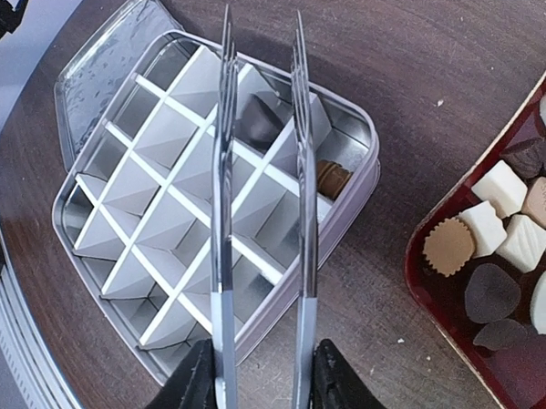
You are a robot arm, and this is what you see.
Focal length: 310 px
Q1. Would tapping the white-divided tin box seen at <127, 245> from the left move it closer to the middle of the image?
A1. yes

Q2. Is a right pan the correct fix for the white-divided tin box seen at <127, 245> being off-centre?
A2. no

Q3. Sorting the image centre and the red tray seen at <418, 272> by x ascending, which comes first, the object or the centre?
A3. the centre

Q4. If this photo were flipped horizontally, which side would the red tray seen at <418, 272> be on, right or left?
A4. left

